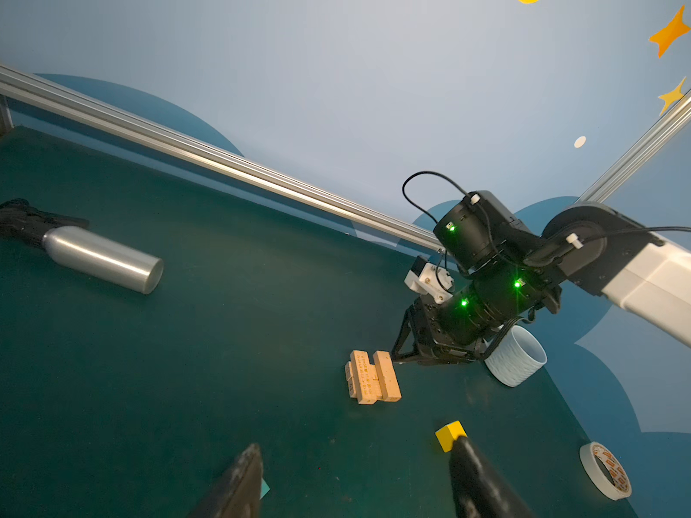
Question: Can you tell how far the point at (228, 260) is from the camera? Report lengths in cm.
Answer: Approx. 48.2 cm.

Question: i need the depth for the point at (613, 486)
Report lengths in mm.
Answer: Approx. 498 mm.

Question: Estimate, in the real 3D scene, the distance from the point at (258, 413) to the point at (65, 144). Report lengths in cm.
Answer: Approx. 50.9 cm.

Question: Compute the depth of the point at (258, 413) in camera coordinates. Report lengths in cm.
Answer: Approx. 33.9 cm.

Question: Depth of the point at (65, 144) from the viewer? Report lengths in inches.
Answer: Approx. 19.6 in.

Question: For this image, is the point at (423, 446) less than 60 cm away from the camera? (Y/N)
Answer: Y.

